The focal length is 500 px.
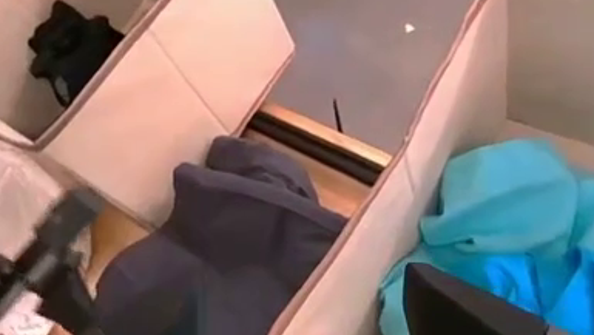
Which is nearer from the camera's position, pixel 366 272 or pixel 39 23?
pixel 366 272

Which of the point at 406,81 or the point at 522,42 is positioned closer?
the point at 522,42

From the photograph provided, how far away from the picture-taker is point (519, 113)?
1.519 feet

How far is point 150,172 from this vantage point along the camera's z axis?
0.515 metres

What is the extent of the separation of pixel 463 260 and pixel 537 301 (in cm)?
6.4

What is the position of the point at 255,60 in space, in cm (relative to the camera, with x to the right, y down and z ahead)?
(-4.9, -12.3, 58.9)

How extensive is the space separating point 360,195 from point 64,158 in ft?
0.959

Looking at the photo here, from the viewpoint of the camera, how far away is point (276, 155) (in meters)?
0.517

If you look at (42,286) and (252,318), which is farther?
(252,318)

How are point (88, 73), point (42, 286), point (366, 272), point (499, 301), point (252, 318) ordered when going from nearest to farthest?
1. point (499, 301)
2. point (42, 286)
3. point (366, 272)
4. point (252, 318)
5. point (88, 73)

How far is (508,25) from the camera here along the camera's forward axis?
14.99 inches

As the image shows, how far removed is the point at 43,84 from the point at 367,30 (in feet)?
5.057

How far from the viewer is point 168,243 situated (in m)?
0.491

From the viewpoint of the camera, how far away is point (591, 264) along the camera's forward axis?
29.9 centimetres

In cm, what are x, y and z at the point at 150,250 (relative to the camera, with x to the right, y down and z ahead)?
(-14.5, 8.2, 48.4)

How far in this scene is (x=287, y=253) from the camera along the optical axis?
441 millimetres

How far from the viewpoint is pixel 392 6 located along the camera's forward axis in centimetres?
205.6

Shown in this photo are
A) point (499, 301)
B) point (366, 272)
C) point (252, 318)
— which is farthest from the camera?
point (252, 318)

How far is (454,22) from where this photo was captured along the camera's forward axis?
75.32 inches

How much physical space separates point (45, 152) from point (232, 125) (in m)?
0.233

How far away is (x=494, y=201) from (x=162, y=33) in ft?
1.035

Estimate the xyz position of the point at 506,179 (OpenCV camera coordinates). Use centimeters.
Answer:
(14.7, 0.9, 36.2)

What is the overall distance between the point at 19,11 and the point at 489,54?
0.557 metres
